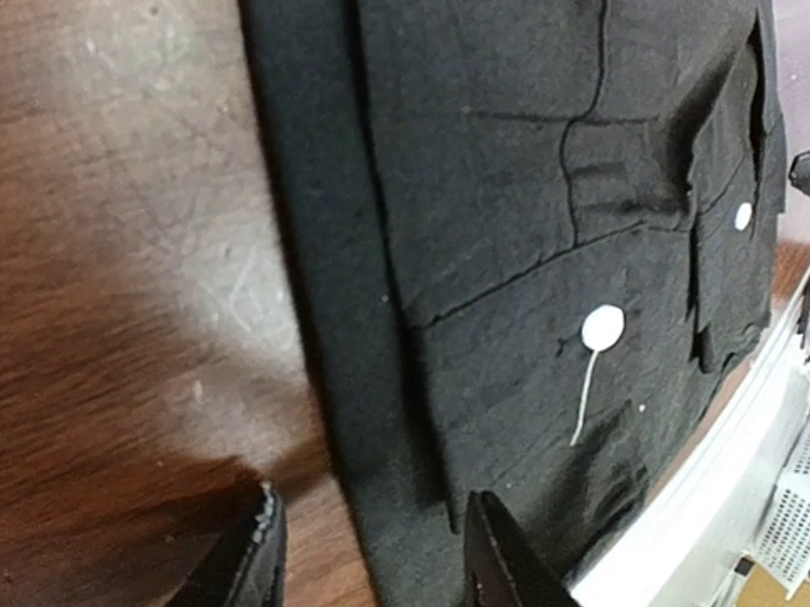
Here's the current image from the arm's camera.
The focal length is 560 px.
For the arm to point straight at the black shirt located at column 539, row 59, its up/down shift in the gripper's own frame is 74 millimetres up.
Horizontally, the black shirt located at column 539, row 59 is offset from the gripper to the right.
Measured sideways from the fingers, the position of the round white button located at column 601, row 326 is 56 millimetres right.
Counting only the direction the gripper points, the round white button located at column 601, row 326 is ahead of the jaw tips by 46 millimetres.
